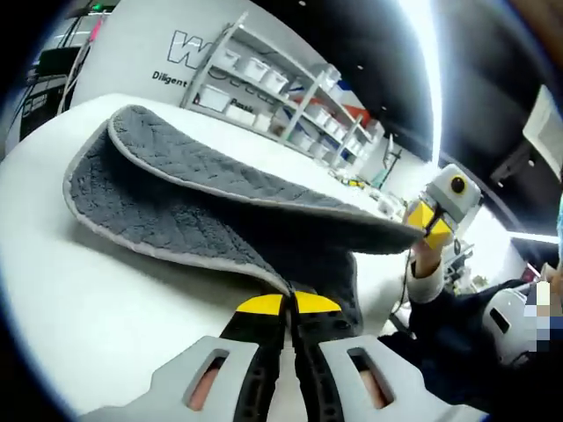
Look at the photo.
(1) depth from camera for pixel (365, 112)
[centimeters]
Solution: 418 centimeters.
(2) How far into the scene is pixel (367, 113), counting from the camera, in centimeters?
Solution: 426 centimeters.
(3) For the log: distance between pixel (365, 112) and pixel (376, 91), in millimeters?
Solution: 1138 millimeters.
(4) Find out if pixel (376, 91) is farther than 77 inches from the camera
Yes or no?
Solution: Yes.
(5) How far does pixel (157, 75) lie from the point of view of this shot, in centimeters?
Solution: 148 centimeters.
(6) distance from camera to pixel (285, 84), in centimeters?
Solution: 265 centimeters.
